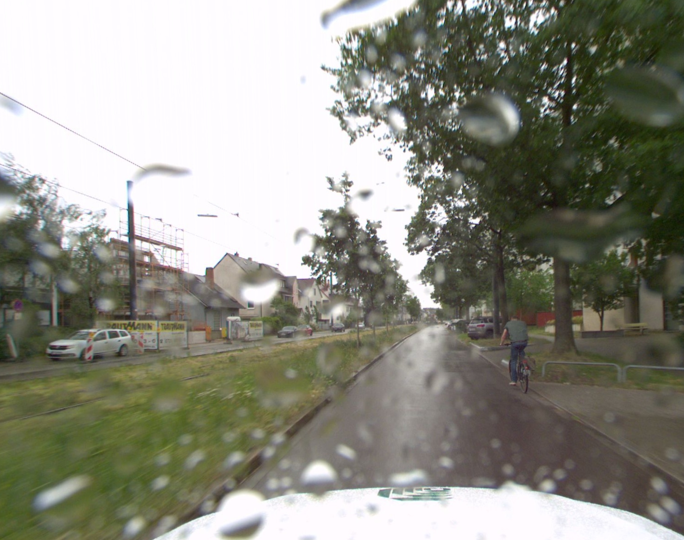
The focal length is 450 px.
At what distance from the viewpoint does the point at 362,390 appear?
964 centimetres

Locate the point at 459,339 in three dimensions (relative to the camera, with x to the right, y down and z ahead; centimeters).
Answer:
(888, 509, 3207)

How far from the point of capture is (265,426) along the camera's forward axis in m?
5.79

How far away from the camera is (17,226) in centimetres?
2247

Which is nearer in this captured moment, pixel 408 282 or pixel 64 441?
pixel 64 441

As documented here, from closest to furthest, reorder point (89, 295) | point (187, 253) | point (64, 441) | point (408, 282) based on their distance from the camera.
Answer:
point (64, 441)
point (89, 295)
point (408, 282)
point (187, 253)

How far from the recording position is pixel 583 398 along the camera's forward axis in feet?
25.3

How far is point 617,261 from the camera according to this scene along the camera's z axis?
80.6 feet

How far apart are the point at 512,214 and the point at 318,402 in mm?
9137

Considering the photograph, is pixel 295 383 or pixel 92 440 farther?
pixel 295 383

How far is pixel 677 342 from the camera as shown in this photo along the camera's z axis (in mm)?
14246

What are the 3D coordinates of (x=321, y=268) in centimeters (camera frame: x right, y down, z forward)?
(-75, -4, 2023)

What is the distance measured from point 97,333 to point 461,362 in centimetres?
1918

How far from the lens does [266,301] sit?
2748 inches

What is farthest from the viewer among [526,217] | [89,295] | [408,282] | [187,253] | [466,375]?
[187,253]

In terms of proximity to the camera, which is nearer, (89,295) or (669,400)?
(669,400)

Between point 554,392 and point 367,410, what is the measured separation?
13.5 ft

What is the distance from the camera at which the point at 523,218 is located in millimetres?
12825

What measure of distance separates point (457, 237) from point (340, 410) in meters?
16.7

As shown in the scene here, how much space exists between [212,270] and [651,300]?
4818 centimetres

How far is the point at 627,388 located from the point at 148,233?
39747 mm

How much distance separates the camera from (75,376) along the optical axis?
576 inches

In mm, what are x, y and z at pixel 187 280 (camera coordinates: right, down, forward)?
(-17376, 1456, 55324)
